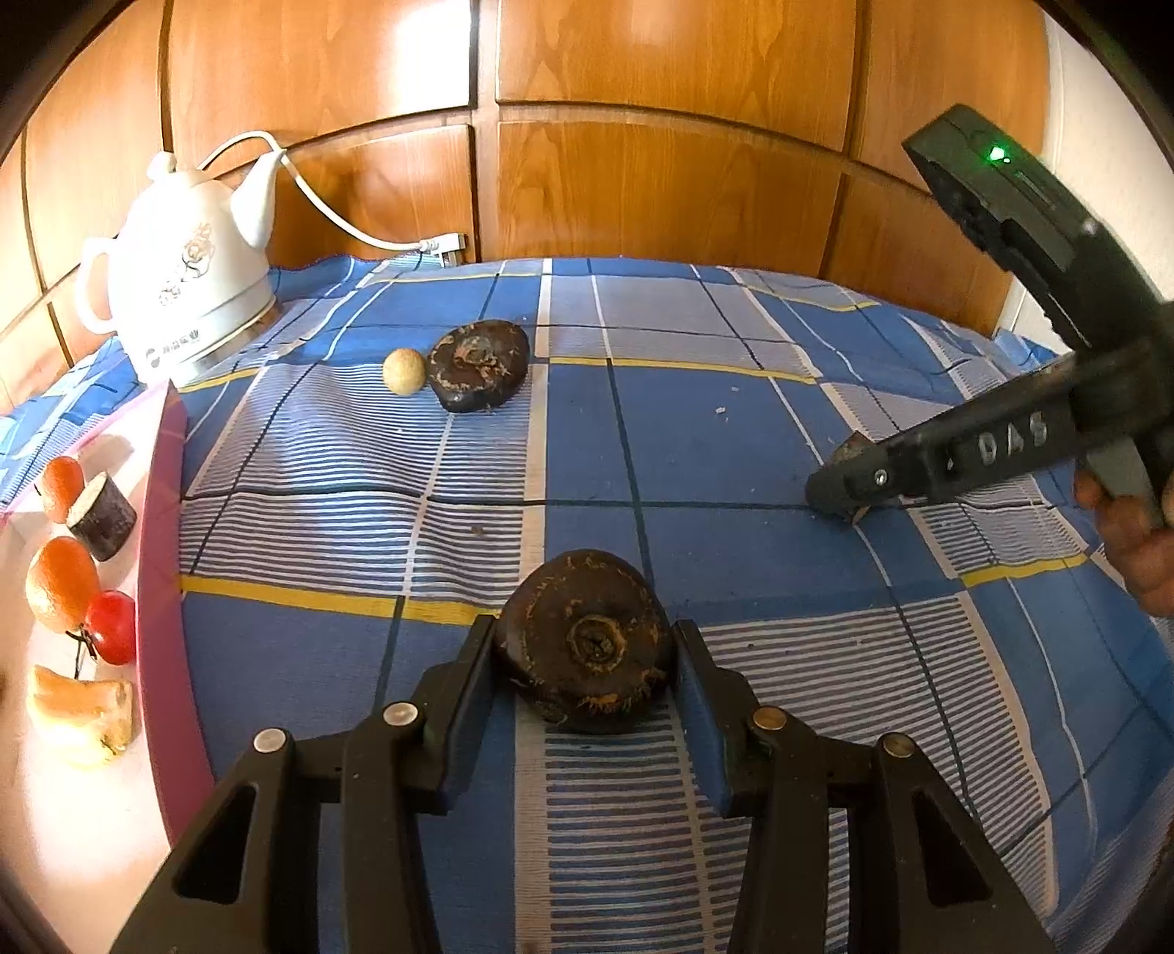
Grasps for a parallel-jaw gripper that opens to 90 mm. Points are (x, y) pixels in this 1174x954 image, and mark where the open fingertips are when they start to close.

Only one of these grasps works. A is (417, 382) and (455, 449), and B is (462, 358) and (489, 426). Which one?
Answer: B

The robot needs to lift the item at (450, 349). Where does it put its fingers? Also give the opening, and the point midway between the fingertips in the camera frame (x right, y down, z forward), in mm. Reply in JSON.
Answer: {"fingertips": [[391, 417], [575, 378]], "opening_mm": 88, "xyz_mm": [-45, -53, 197]}

